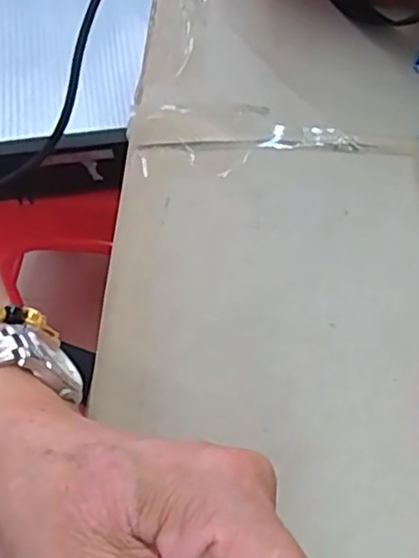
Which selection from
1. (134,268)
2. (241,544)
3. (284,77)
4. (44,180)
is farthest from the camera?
(44,180)

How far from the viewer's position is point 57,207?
68.4 cm

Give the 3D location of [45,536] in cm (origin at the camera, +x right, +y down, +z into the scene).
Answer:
(-4.3, 6.8, 17.0)

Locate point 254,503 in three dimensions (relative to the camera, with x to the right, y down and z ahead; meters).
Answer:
(0.012, 0.061, 0.170)

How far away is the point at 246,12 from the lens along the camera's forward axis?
0.43 metres

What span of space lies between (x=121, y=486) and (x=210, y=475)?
0.02m

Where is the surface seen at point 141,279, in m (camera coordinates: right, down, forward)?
(-0.034, 0.001, 0.333)

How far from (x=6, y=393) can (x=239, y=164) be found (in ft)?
0.66

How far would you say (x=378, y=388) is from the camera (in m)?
0.29

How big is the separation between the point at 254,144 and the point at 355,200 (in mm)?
68

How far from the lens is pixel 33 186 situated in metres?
0.68

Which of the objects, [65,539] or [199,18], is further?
[199,18]

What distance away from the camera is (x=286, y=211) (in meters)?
0.35

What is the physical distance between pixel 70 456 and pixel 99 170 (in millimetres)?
503

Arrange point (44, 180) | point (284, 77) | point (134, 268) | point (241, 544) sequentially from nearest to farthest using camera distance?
point (241, 544)
point (134, 268)
point (284, 77)
point (44, 180)

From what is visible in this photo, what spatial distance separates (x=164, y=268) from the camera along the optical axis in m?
0.33

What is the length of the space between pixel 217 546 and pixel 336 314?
16.6cm

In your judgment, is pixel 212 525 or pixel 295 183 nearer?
pixel 212 525

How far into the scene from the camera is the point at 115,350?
31.4 centimetres

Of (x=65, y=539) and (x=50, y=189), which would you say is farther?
(x=50, y=189)

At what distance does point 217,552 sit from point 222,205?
215 millimetres

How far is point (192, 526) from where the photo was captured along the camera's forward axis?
0.549 ft

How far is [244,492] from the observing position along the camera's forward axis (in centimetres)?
17.1
